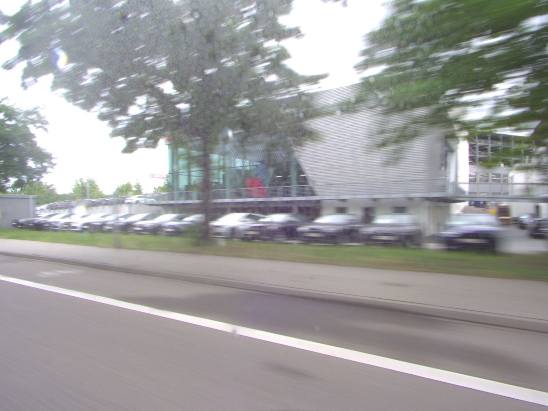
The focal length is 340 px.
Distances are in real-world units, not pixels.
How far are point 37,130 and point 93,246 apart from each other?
15.3 m

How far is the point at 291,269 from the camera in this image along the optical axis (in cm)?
798

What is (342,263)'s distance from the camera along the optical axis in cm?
839

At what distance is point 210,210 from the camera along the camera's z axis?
1239 centimetres

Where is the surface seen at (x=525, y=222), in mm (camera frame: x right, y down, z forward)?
(27185, 1794, 35446)

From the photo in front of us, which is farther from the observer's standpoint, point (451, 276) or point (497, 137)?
point (497, 137)

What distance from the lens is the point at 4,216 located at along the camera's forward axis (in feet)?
91.6

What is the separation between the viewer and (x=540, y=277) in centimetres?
629

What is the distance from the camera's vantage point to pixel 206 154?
40.6 ft

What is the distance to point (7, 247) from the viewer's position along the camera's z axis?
14.1m

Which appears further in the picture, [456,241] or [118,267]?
[456,241]

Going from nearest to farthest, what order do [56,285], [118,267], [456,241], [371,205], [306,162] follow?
[56,285], [118,267], [456,241], [371,205], [306,162]

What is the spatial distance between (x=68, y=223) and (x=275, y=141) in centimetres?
1929

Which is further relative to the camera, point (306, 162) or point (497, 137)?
point (306, 162)

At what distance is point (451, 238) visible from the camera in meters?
10.3

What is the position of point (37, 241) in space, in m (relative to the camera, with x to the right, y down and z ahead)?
(-10.82, 1.61, 15.71)

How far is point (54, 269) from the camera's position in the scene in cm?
934

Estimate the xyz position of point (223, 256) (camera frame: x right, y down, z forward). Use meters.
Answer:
(-1.51, 1.47, 10.14)

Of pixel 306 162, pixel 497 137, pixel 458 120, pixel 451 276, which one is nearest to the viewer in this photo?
pixel 458 120

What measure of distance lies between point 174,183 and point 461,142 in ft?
182

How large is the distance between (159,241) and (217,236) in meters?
2.57

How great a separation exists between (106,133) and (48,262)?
630cm

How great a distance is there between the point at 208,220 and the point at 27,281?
5717mm
